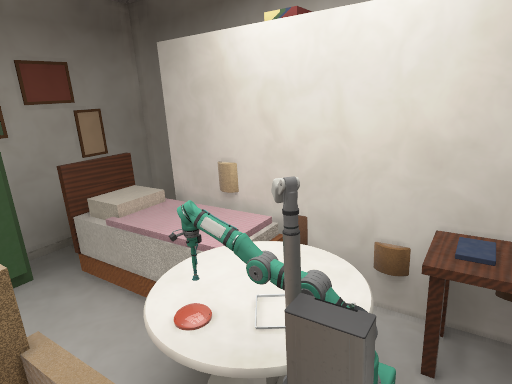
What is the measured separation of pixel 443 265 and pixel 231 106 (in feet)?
7.14

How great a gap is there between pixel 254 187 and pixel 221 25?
2.16 m

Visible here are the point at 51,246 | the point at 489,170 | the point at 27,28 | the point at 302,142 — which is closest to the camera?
the point at 489,170

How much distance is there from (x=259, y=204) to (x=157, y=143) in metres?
2.67

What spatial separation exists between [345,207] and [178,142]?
1.93 m

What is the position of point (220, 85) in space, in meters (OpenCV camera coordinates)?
(-0.333, -0.998, 3.226)

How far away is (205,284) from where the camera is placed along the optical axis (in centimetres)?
198.3

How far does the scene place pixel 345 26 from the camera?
247.7cm

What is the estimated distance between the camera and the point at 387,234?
2.70m

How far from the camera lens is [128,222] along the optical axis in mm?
3144

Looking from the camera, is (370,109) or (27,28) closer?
(370,109)

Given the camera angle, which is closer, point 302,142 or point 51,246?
point 302,142

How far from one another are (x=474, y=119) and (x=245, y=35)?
1.88m

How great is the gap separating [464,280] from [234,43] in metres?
2.50

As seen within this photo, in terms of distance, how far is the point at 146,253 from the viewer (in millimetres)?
2997

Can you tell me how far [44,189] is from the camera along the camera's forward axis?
4.25 meters

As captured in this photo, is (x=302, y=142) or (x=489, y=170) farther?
(x=302, y=142)

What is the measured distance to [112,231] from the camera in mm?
3215

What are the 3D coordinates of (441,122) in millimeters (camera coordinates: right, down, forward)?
(1238, -464, 2296)

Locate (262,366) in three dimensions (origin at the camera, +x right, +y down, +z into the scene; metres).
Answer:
(0.026, 0.691, 1.363)

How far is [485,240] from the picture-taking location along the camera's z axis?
2251mm

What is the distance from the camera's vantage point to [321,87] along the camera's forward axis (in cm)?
269.1

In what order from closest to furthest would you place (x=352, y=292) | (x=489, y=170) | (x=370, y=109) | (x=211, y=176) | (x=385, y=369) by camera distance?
(x=385, y=369), (x=352, y=292), (x=489, y=170), (x=370, y=109), (x=211, y=176)
